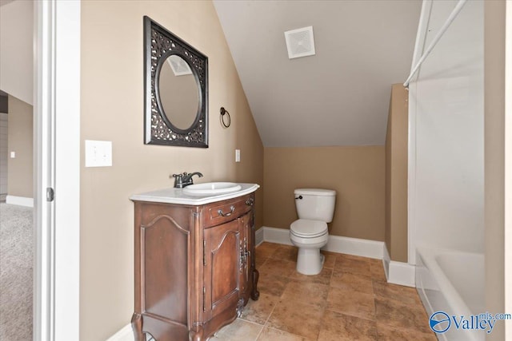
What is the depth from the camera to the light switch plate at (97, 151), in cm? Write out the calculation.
Edges: (84, 153), (112, 153)
Actual size across the line of sight ≈ 13.5 cm
Size in pixels = 112 - 84 = 28 px
Focal length ≈ 230 px
Distance from the camera = focal length · actual size / size in pixels = 230 · 13.5 / 28 = 110.9 cm
